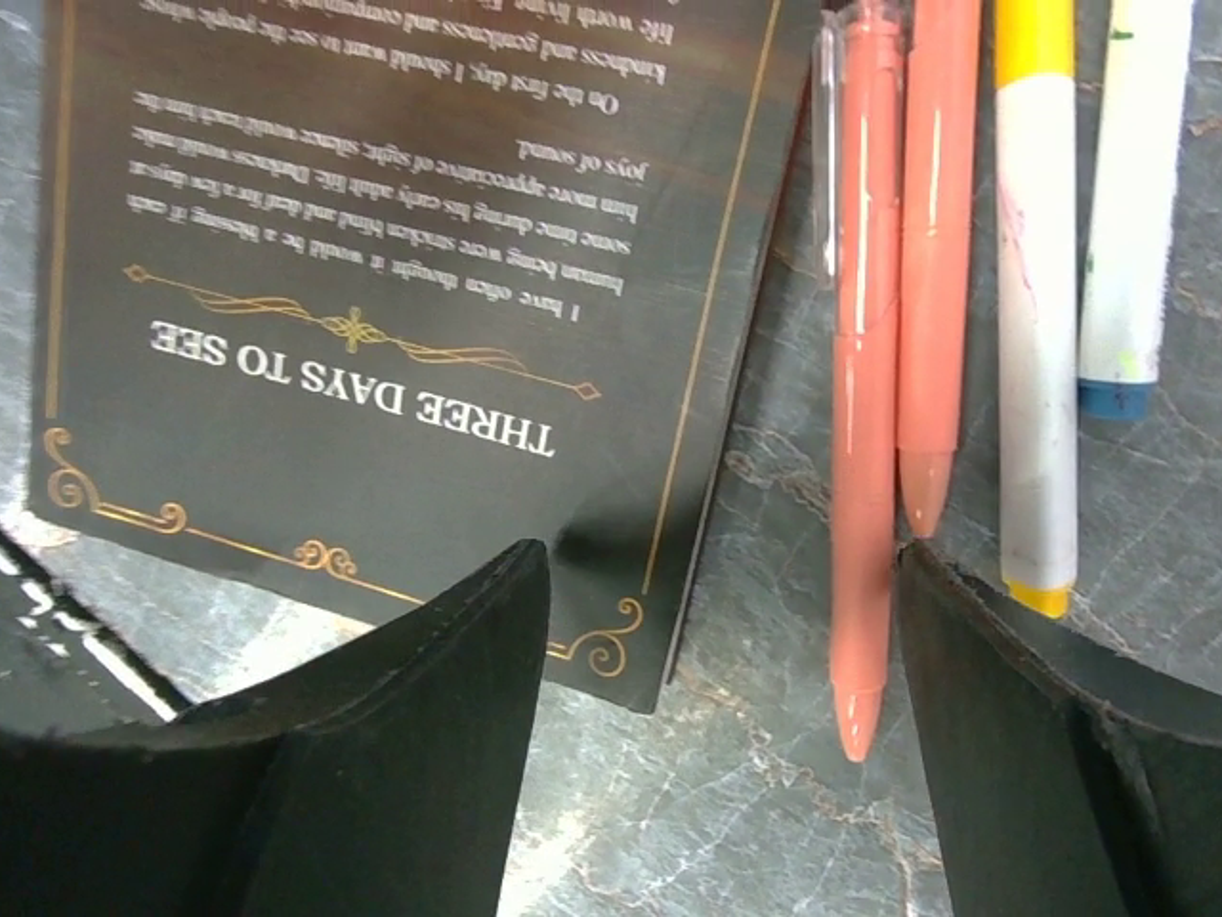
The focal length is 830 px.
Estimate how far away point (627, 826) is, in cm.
18.1
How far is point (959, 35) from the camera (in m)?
0.135
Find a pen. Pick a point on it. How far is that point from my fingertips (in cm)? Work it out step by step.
Where the fingertips would meet: pixel (722, 554), depth ≈ 15.0 cm
Pen: pixel (1035, 100), depth ≈ 13.5 cm
Ahead = object depth - fingertip depth = 13.5 - 15.0 = -1.5 cm
Right of the fingertips ≈ 5.2 cm
Down from the fingertips ≈ -7.6 cm
Distance = sqrt(ahead^2 + right^2 + down^2) = sqrt((-1.5)^2 + 5.2^2 + (-7.6)^2) = 9.3 cm
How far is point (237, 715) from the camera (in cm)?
7.3
